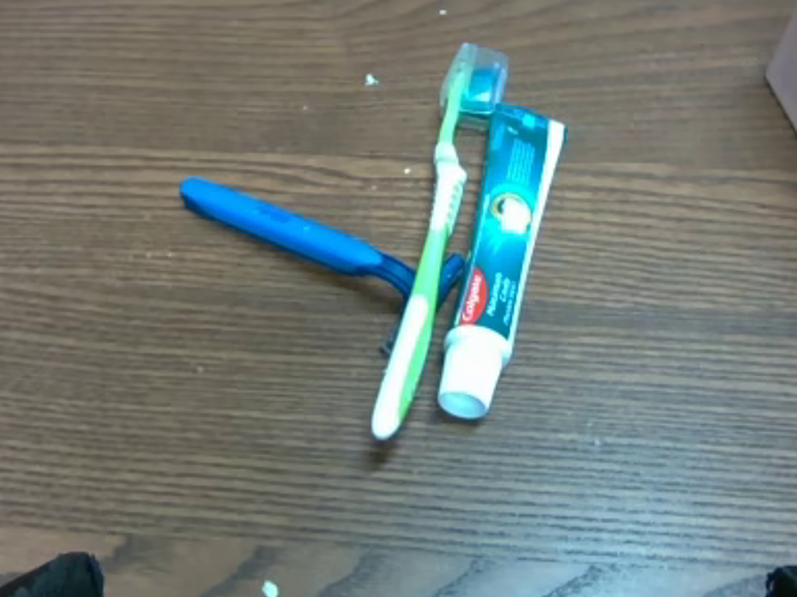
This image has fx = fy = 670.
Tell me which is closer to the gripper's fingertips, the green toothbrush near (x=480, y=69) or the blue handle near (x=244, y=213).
blue handle
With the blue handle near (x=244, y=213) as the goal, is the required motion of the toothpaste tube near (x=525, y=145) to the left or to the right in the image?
left
